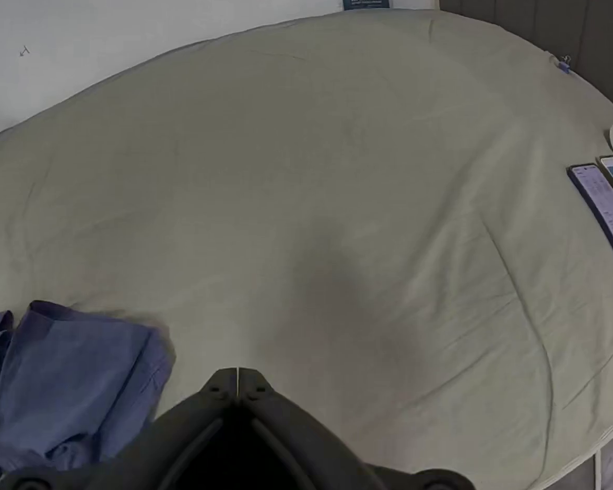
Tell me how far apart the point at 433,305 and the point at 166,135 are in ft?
1.37

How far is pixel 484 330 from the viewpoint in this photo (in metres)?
0.21

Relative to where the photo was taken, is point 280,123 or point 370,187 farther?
point 280,123

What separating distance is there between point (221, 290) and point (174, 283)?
0.05 m

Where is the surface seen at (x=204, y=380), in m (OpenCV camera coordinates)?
(-0.072, 0.103, 0.199)

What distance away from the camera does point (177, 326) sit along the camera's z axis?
0.739 feet

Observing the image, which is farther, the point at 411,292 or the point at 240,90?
the point at 240,90

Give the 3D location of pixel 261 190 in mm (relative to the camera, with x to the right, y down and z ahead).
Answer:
(-46, -57, 306)

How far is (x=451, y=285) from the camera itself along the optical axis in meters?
0.23

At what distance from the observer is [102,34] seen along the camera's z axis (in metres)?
0.68

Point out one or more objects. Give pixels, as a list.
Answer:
- shirt [44, 371]
- grey headboard [608, 18]

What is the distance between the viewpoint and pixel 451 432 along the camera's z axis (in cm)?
16.8

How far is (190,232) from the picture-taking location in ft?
0.92

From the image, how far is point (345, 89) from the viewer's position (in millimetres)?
423

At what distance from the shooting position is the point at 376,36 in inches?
22.76

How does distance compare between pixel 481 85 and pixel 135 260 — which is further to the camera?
pixel 481 85

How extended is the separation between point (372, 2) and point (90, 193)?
1.11 m

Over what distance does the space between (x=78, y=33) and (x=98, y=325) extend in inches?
43.40
